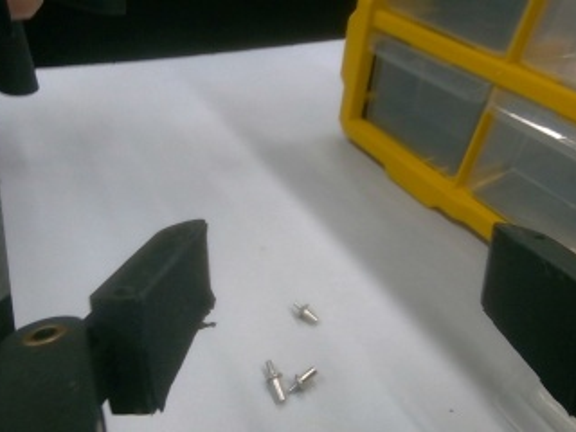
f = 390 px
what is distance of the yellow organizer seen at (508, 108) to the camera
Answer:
About 23.3 centimetres
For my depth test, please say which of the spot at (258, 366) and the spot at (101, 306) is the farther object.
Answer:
The spot at (258, 366)
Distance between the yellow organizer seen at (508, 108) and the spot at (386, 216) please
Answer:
About 11.1 centimetres
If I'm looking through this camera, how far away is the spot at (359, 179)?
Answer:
About 33.3 centimetres
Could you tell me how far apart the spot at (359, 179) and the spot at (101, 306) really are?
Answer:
About 28.6 centimetres
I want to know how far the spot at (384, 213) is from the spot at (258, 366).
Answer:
About 15.6 centimetres
